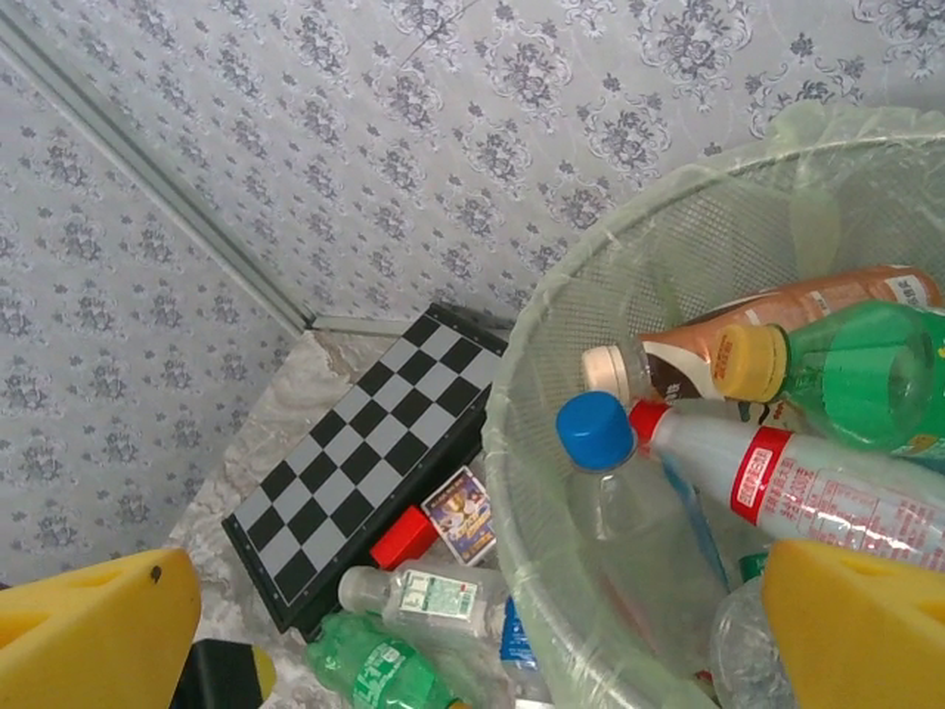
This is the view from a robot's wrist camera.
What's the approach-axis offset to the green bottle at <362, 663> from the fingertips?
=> 237 millimetres.
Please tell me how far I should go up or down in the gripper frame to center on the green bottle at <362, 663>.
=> Down by 342 millimetres.
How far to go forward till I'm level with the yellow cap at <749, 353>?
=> 128 millimetres.
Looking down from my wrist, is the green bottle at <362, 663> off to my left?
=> Yes.
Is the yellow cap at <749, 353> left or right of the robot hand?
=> Right.
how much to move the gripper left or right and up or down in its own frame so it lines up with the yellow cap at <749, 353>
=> Right by 104 millimetres and down by 21 millimetres.
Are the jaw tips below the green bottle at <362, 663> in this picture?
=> No.
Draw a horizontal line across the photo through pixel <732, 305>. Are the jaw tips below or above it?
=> Below.
